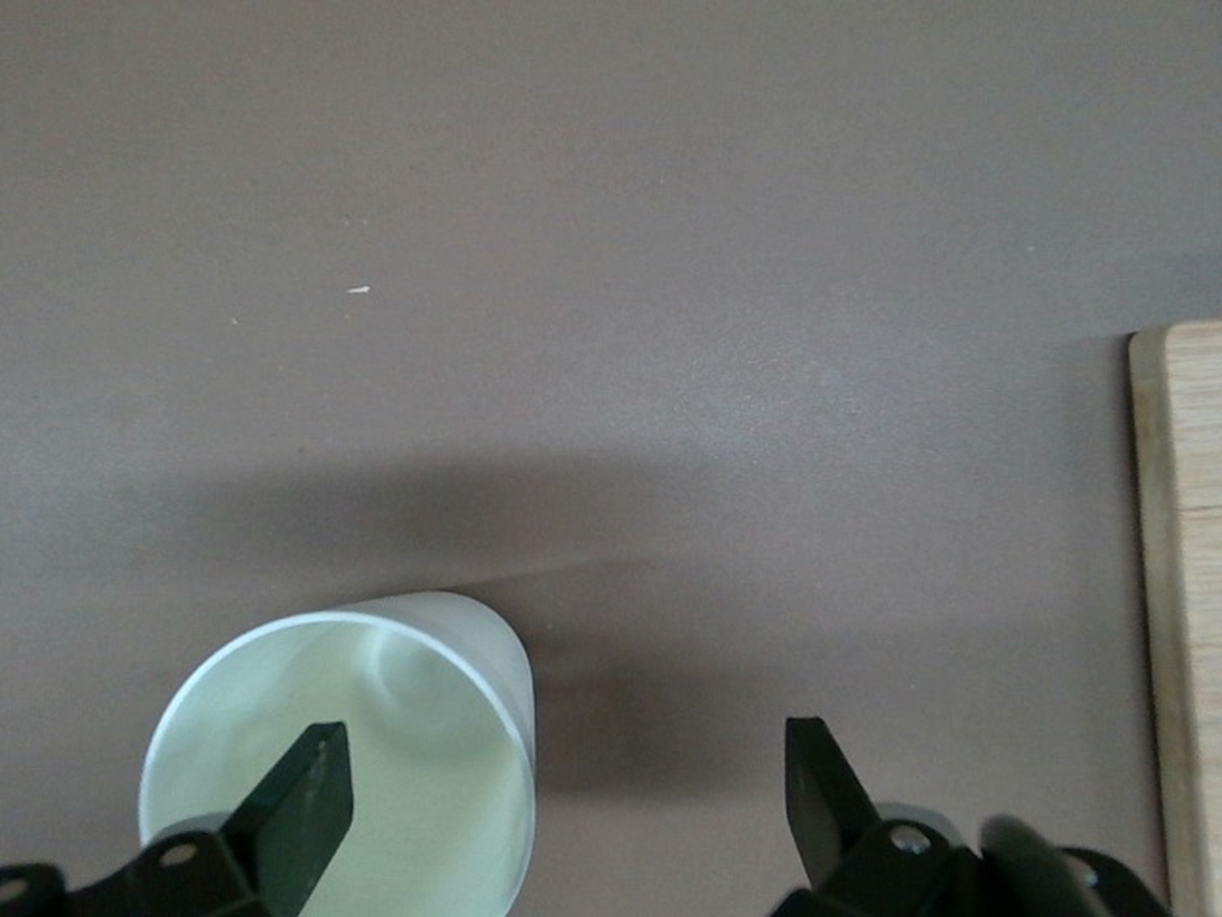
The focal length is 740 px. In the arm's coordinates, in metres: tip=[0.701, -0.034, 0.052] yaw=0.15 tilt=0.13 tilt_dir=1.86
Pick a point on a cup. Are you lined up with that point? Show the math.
Cup: at (426, 673)
Going straight down, the gripper lands at: (581, 665)
Error right in the picture ≈ -0.046 m
Error up in the picture ≈ -0.002 m
Picture right, in the arm's axes = (cos(yaw), sin(yaw)) = (cos(0.15), sin(0.15)) = (0.989, 0.149)
Picture up, in the arm's axes = (-sin(yaw), cos(yaw)) = (-0.149, 0.989)
Move = error right · picture right + error up · picture up = -0.046 · (0.989, 0.149) + (-0.002) · (-0.149, 0.989) = (-0.045, -0.009) m
Goal = tip + move = (0.701, -0.034) + (-0.045, -0.009) = (0.656, -0.043) m
Distance to move = √((-0.045)² + (-0.009)²) = 0.046 m
Lined up (within 0.02 m)? 0.046 ≥ 0.02, so no
